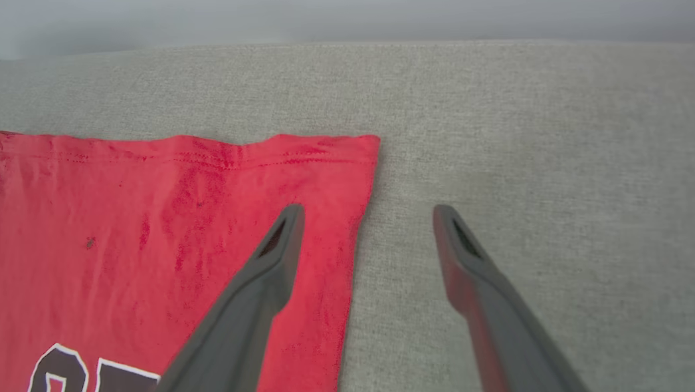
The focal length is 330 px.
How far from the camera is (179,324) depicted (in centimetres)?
19.6

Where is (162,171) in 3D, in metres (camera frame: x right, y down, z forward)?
(-0.132, -0.018, 0.238)

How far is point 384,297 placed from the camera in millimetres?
174

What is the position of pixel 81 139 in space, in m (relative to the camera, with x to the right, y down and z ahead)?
(-0.219, -0.047, 0.273)

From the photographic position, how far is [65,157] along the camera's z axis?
27.0 centimetres

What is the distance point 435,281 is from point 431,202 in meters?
0.044

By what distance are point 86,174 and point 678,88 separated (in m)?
0.407

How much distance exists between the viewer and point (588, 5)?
0.296 m

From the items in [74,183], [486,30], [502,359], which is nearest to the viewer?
[502,359]

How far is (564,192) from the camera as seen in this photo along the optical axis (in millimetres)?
168

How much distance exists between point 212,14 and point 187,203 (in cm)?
30.4

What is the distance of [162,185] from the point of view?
234 mm

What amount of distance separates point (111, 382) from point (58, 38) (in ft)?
1.892

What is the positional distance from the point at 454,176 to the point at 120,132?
257 mm

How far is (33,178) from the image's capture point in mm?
272

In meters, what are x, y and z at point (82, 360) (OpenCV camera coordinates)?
(-0.170, 0.105, 0.210)

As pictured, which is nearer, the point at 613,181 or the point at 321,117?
the point at 613,181

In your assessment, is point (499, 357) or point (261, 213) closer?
point (499, 357)

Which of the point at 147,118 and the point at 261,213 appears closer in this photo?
the point at 261,213

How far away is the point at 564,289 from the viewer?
154 millimetres

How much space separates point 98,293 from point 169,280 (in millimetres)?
57

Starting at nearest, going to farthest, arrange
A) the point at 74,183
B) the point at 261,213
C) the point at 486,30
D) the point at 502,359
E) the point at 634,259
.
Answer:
1. the point at 502,359
2. the point at 634,259
3. the point at 261,213
4. the point at 74,183
5. the point at 486,30

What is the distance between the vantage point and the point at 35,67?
13.29 inches
